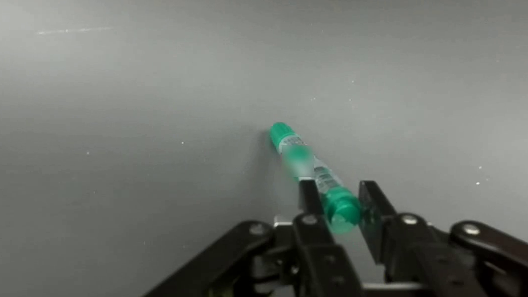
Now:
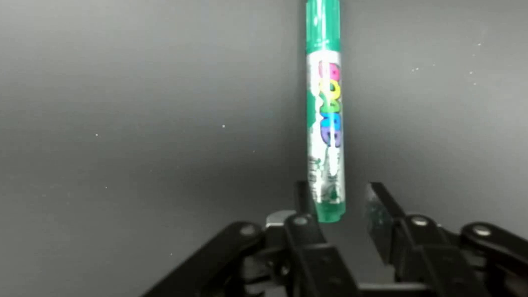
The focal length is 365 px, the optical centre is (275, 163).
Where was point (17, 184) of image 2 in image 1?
[24, 194]
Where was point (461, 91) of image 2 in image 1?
[346, 112]
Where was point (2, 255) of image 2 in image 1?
[8, 252]
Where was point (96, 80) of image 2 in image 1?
[89, 114]
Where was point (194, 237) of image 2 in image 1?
[163, 227]
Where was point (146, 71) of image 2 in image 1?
[126, 107]
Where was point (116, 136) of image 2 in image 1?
[104, 153]
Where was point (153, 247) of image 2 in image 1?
[131, 238]
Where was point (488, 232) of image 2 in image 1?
on the gripper
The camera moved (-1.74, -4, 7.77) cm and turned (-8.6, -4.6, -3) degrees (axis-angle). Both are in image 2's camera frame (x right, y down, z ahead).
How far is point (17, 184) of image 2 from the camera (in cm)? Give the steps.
Same point in image 1: (24, 194)
Lens distortion: small
Without the rotation = (24, 194) rotated by (8.6, 4.6, 3) degrees = (65, 127)
Disparity in y = 127 - 184 = -57 px
Pixels from centre = 127 - 163 = -36 px
Depth = (focal length * move down - pixels from centre * move ahead) / disparity = (365 * (-4) - (-36) * 7.77) / (-57) = (-1460 - (-279.72)) / (-57) = -1180.28 / (-57) = 20.7 cm
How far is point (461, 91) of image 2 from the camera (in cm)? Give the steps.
Same point in image 1: (346, 112)
Lens distortion: small
Without the rotation = (346, 112) rotated by (8.6, 4.6, 3) degrees = (384, 58)
Disparity in x = 384 - 461 = -77 px
Pixels from centre = 384 - 275 = 109 px
Depth = (focal length * move right - pixels from centre * move ahead) / disparity = (365 * (-1.74) - 109 * 7.77) / (-77) = (-635.1 - 846.93) / (-77) = -1482.03 / (-77) = 19.2 cm
